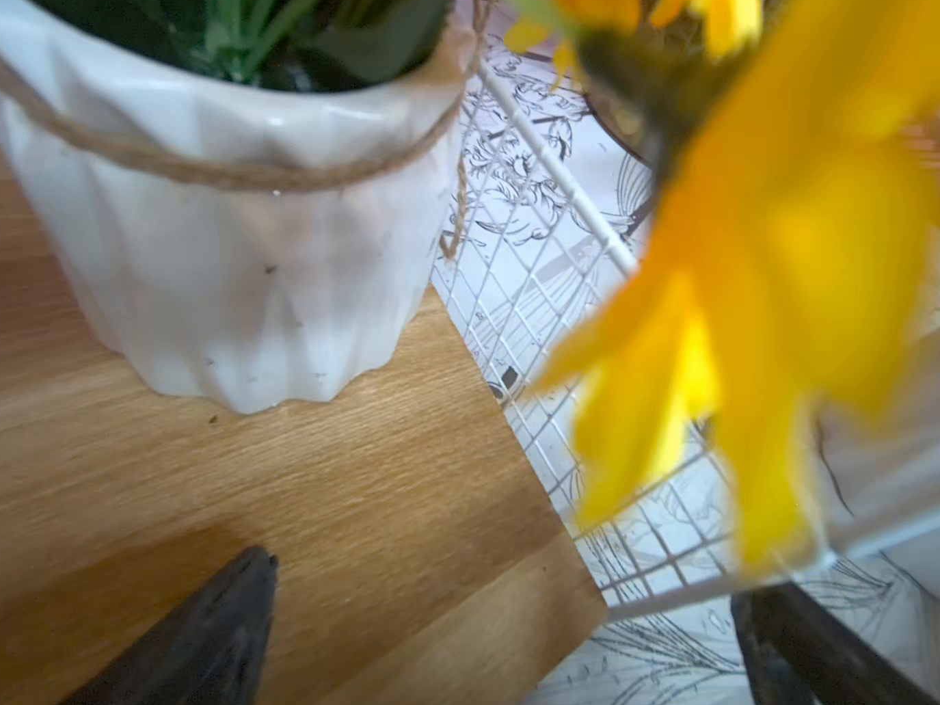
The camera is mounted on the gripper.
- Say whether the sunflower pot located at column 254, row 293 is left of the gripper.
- Yes.
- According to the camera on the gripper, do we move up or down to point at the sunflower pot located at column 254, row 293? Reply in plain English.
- That's a move up.
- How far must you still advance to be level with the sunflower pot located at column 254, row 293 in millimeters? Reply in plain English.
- Around 18 mm to go.
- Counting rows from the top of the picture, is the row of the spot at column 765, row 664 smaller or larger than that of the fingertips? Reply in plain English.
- The row number is larger for the spot at column 765, row 664.
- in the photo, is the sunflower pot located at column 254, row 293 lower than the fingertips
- No.
